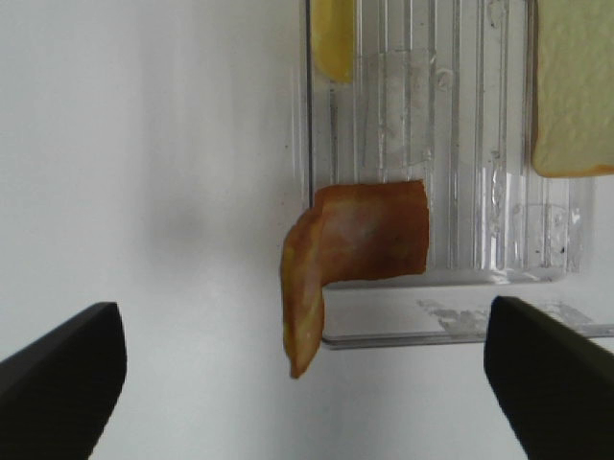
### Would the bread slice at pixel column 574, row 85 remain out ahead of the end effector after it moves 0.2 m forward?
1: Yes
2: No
2

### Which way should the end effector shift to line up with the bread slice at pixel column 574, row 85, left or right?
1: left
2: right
2

